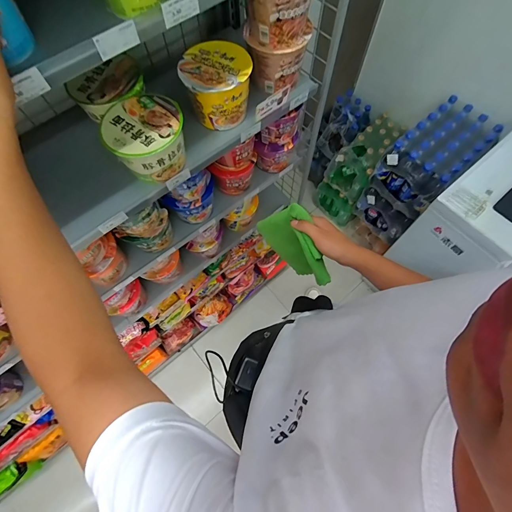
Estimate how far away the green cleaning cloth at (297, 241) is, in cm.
61.6
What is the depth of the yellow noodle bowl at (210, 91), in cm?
60.6
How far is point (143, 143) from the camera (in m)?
0.518
